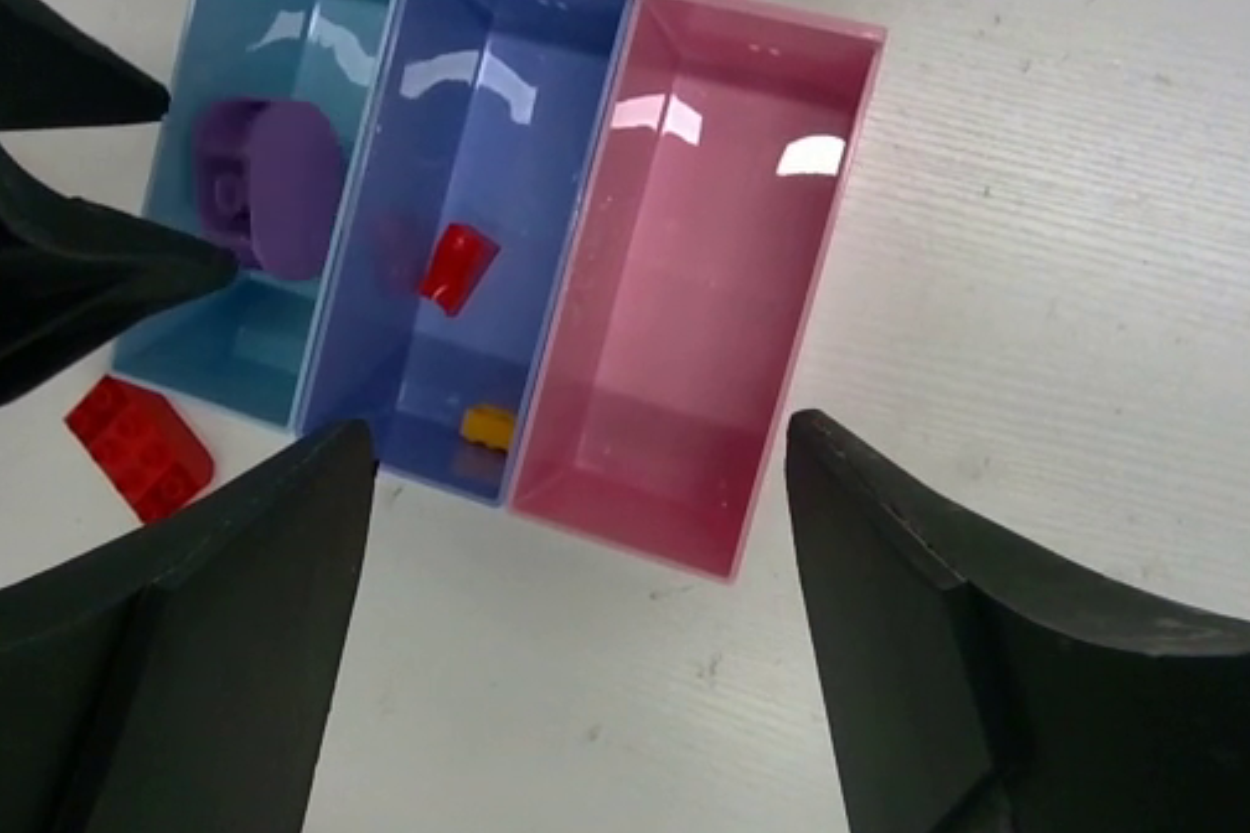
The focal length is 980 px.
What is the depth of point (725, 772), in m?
0.36
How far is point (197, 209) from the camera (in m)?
0.34
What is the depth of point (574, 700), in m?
0.37
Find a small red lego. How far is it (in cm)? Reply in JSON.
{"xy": [462, 256], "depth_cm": 35.9}
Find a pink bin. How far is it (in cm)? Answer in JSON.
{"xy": [737, 95], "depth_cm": 35.1}
